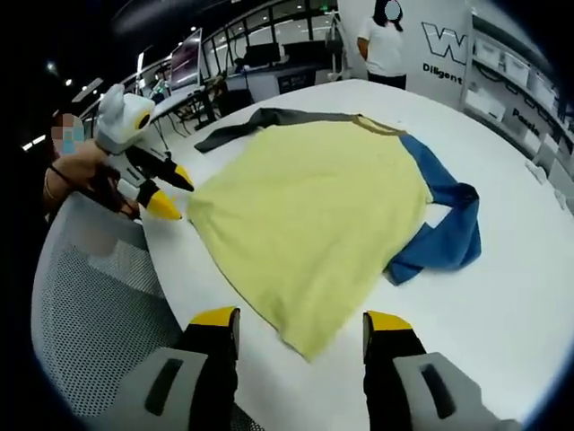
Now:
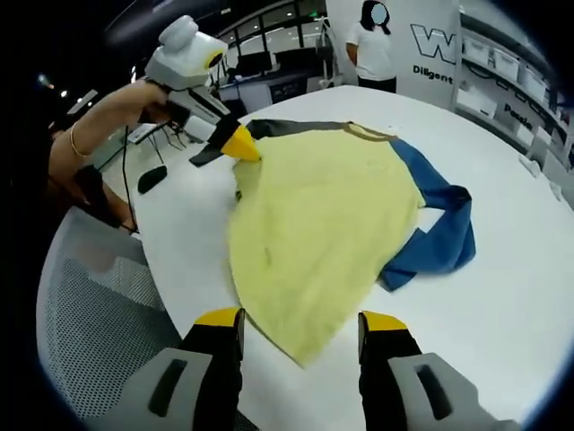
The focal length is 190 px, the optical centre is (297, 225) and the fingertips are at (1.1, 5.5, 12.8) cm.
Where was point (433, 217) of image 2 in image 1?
[441, 213]
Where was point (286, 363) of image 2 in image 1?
[288, 357]
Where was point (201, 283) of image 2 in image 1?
[202, 271]
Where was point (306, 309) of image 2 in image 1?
[310, 301]
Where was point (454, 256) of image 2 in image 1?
[460, 254]
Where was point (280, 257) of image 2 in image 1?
[284, 248]
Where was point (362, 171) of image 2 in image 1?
[370, 164]
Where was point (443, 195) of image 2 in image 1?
[451, 192]
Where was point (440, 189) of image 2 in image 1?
[449, 186]
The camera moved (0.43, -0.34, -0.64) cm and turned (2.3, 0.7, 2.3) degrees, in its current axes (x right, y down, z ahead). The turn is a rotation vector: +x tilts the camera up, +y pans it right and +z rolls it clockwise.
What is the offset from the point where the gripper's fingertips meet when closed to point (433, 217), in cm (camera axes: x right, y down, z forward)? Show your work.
Match in image 1: (441, 213)
Lens distortion: too large to triangulate
Estimated depth ~ 21.5 cm
Right of the camera ~ 19.0 cm
Down from the camera ~ -1.0 cm
From the fingertips = (right, down, depth) - fingertips = (19.0, -1.0, 21.5) - (1.1, 5.5, 12.8) = (17.9, -6.5, 8.7) cm
If I closed now, would that point be between the fingertips? no
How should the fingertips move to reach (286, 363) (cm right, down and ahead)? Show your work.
Match in image 1: (288, 357)
Lens distortion: too large to triangulate
Estimated depth ~ 13.5 cm
Right of the camera ~ -1.0 cm
Down from the camera ~ 12.2 cm
From the fingertips = (right, down, depth) - fingertips = (-1.0, 12.2, 13.5) - (1.1, 5.5, 12.8) = (-2.1, 6.7, 0.7) cm
If I closed now, would that point be between the fingertips? no
